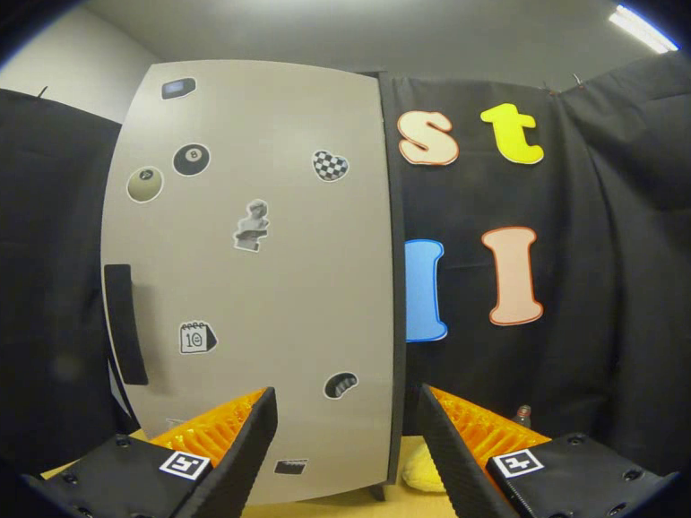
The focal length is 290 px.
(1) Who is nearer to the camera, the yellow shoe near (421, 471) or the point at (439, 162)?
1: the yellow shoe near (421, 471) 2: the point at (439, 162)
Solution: 1
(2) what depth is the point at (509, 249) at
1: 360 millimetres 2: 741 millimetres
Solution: 2
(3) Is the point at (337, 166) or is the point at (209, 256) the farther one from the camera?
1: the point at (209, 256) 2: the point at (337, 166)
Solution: 2
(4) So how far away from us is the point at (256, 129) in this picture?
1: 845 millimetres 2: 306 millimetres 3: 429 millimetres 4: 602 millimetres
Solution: 2
